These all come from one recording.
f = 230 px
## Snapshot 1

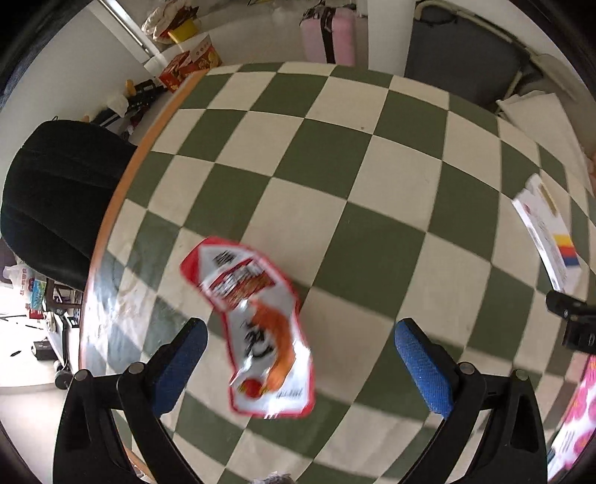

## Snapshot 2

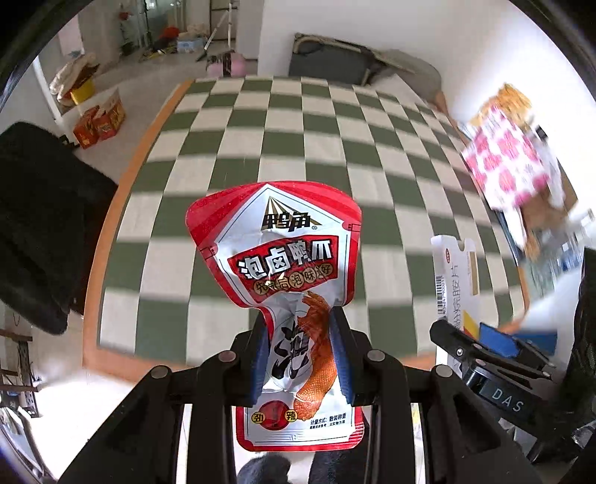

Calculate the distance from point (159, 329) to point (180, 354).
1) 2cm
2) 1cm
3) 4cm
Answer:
3)
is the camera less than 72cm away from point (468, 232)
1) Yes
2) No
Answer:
1)
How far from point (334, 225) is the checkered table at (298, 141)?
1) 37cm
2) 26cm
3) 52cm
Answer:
1)
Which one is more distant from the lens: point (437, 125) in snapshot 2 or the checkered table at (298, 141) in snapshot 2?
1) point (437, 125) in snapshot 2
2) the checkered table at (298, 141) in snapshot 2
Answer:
1)
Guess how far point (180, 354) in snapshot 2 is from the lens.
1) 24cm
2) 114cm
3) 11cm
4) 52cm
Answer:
1)
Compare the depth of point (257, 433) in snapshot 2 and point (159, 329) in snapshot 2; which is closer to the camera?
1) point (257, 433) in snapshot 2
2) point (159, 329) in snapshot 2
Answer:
1)
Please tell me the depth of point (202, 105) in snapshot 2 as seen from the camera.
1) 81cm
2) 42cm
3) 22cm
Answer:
2)
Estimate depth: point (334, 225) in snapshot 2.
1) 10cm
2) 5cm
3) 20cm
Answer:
1)
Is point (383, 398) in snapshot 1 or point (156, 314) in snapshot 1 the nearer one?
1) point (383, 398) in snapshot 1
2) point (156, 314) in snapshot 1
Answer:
1)
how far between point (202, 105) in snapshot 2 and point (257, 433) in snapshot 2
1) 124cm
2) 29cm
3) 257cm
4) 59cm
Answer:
4)
